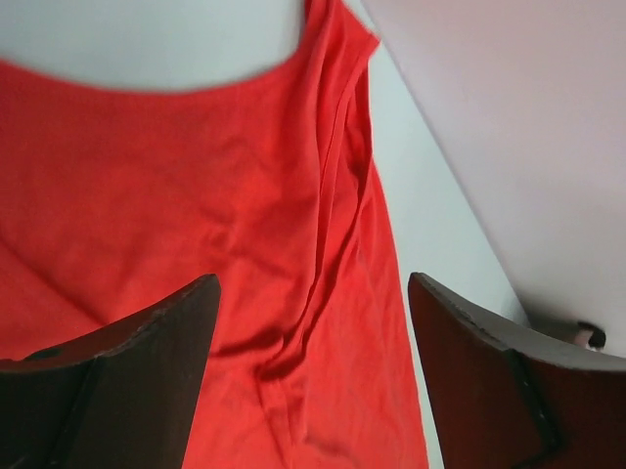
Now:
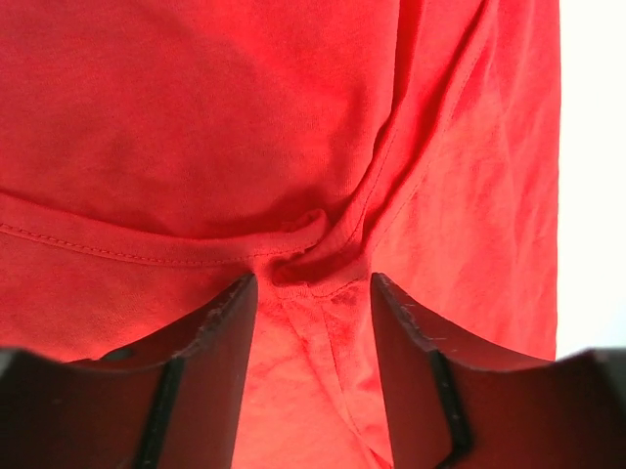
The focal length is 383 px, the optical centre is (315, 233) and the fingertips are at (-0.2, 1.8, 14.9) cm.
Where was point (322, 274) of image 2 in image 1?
[285, 371]
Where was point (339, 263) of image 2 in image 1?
[292, 362]
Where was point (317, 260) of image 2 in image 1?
[280, 362]
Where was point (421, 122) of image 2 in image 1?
[328, 278]
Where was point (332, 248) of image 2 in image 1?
[287, 354]
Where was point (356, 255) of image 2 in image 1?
[301, 357]
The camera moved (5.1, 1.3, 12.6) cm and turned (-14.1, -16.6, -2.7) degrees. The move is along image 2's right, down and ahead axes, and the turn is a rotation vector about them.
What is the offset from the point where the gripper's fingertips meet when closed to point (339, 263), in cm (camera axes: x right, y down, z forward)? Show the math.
Match in image 1: (292, 362)
Lens distortion: small
With the camera's turn undone = (292, 362) rotated by (14.1, 16.6, 2.7) degrees = (400, 266)
Parallax in x = 400 − 339 = 61 px
Pixels from centre = 400 − 315 = 85 px
Depth = (focal length × move right − pixels from centre × move ahead) / parallax = (383 × 5.1 − 85 × 12.6) / 61 = (1953.3 − 1071) / 61 = 882.3 / 61 = 14.5 cm
Right of the camera = (x − centre x) × depth / focal length = (339 − 315) × 14.5 / 383 = 0.9 cm
Down from the camera = (y − centre y) × depth / focal length = (263 − 233) × 14.5 / 383 = 1.1 cm
Offset = (right, down, depth) − fingertips = (0.9, 1.1, 14.5) − (-0.2, 1.8, 14.9) = (1.1, -0.7, -0.4) cm
Between the fingers? yes
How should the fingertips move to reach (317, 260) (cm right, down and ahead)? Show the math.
Match in image 1: (280, 362)
Lens distortion: small
With the camera's turn undone = (280, 362) rotated by (14.1, 16.6, 2.7) degrees = (388, 265)
Parallax in x = 388 − 317 = 71 px
Pixels from centre = 388 − 315 = 73 px
Depth = (focal length × move right − pixels from centre × move ahead) / parallax = (383 × 5.1 − 73 × 12.6) / 71 = (1953.3 − 919.8) / 71 = 1033.5 / 71 = 14.6 cm
Right of the camera = (x − centre x) × depth / focal length = (317 − 315) × 14.6 / 383 = 0.1 cm
Down from the camera = (y − centre y) × depth / focal length = (260 − 233) × 14.6 / 383 = 1.0 cm
Offset = (right, down, depth) − fingertips = (0.1, 1.0, 14.6) − (-0.2, 1.8, 14.9) = (0.3, -0.8, -0.3) cm
Between the fingers? yes
